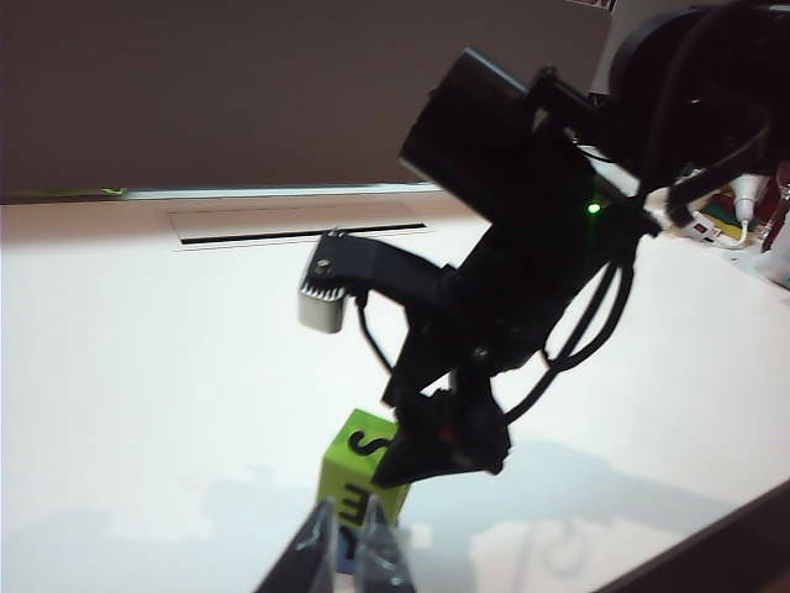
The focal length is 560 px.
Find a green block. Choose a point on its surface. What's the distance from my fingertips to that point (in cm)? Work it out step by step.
Where the fingertips would meet: pixel (350, 522), depth ≈ 9.5 cm
Green block: pixel (352, 457), depth ≈ 35.3 cm
Ahead = object depth − fingertip depth = 35.3 − 9.5 = 25.8 cm
Right of the fingertips ≈ -2.4 cm
Down from the fingertips ≈ 6.3 cm
Distance = √(ahead² + right² + down²) = √(25.8² + (-2.4)² + 6.3²) = 26.7 cm
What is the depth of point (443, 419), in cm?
27.9
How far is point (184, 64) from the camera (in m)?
0.721
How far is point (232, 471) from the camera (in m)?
0.445
